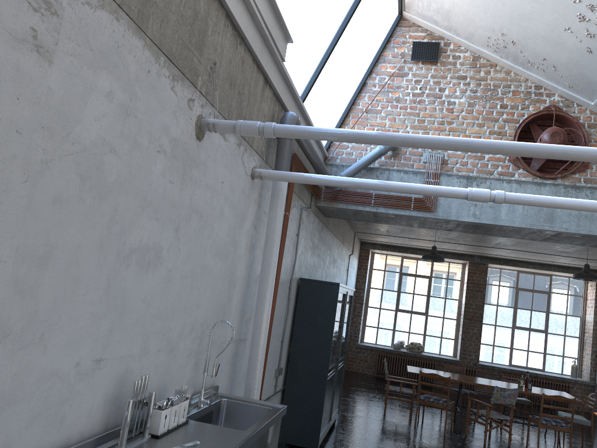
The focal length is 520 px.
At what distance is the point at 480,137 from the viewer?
7.62 metres

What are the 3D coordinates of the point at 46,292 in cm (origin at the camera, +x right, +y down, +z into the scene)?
(-106, 29, 218)

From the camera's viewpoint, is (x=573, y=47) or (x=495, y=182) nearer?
(x=573, y=47)

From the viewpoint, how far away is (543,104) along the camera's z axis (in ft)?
24.7

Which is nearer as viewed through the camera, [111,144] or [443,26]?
[111,144]

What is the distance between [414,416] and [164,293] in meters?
8.42

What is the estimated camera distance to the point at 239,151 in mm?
4310

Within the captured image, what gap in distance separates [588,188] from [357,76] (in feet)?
11.8

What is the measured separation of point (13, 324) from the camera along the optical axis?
2.02 metres

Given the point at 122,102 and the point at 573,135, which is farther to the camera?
the point at 573,135

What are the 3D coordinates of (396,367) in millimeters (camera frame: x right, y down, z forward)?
(2847, 4165, 14985)

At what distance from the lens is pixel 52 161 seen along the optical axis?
213cm

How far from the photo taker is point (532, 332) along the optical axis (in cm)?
1535

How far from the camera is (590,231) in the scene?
7.03 metres

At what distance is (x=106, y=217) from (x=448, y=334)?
14.8 metres

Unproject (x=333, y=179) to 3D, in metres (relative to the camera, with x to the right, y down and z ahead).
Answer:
(0.30, -0.39, 4.54)

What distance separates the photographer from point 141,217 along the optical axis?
9.43 feet

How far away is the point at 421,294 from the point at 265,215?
38.8ft

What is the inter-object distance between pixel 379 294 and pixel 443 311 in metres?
1.99

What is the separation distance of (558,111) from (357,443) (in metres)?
5.66

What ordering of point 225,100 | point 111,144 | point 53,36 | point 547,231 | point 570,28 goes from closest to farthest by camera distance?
point 53,36 < point 111,144 < point 225,100 < point 570,28 < point 547,231

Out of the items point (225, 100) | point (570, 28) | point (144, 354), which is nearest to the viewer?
point (144, 354)

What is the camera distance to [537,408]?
536 inches
